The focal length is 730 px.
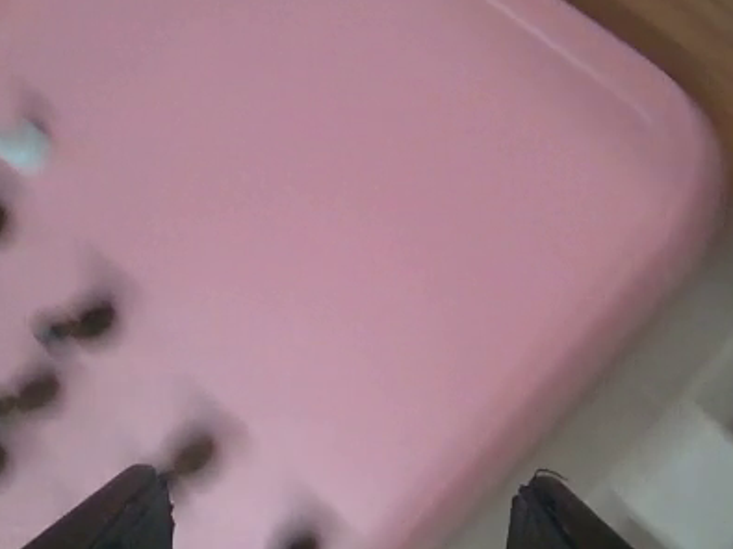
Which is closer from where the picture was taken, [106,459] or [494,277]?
[494,277]

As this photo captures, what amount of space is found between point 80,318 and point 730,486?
19.2cm

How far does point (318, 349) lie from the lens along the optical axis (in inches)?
8.79

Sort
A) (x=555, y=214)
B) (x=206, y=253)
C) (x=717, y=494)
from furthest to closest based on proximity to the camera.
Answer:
(x=206, y=253)
(x=555, y=214)
(x=717, y=494)

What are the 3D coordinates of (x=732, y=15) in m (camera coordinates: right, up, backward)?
(0.098, 0.070, -0.196)

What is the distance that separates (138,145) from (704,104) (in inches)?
6.66

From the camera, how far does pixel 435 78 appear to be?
0.21m

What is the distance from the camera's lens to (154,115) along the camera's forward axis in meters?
0.23

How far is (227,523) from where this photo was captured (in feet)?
0.77

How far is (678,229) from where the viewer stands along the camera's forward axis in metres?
0.19

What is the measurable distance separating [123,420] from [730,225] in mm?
189

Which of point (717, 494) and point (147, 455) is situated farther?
point (147, 455)

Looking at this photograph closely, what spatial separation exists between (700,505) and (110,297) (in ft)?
0.60

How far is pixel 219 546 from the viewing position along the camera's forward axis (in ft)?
0.77

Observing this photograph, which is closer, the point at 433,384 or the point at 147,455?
the point at 433,384

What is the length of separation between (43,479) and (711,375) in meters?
0.21

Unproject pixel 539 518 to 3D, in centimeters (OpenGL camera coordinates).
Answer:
(1.9, -2.6, -8.0)

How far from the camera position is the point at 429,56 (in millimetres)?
211

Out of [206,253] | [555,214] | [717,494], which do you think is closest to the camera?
[717,494]

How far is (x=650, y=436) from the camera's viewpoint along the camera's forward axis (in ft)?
0.61

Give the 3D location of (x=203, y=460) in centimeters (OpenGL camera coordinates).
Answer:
(-5.3, -6.0, -23.3)

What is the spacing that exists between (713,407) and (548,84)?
0.312ft

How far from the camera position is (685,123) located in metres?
0.19
